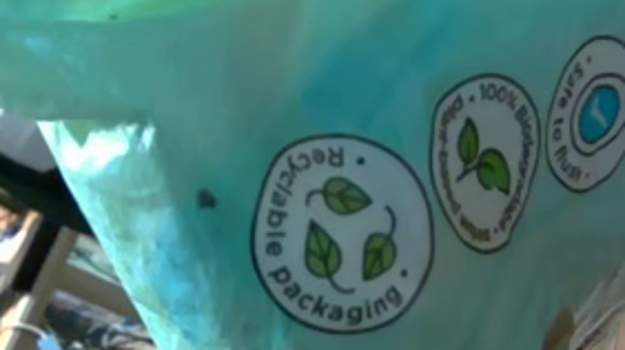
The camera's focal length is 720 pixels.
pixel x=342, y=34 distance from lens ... 6.7 cm.
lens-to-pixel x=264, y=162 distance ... 6.6 cm.
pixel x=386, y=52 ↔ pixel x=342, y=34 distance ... 0.5 cm.
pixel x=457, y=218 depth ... 7.2 cm.
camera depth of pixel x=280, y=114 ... 6.6 cm.
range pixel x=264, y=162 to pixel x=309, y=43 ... 1.2 cm.
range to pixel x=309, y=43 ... 6.7 cm.
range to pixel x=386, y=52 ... 6.8 cm.
